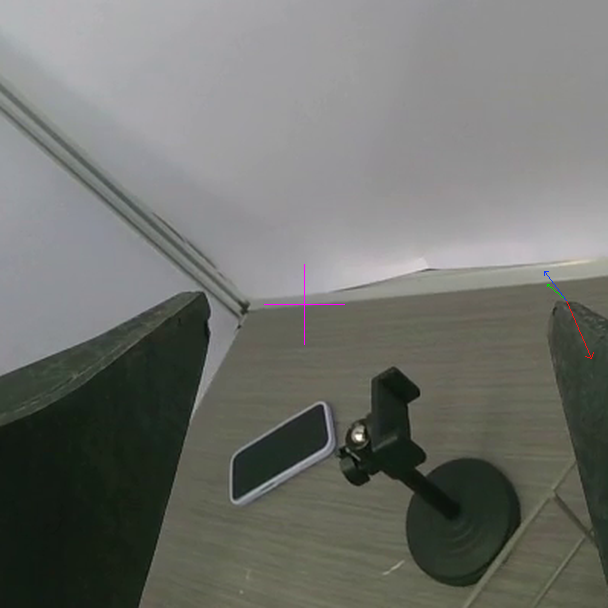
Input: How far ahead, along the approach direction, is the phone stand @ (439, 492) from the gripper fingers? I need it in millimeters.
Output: 86 millimetres
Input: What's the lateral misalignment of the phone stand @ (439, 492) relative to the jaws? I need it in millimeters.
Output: Right by 48 millimetres
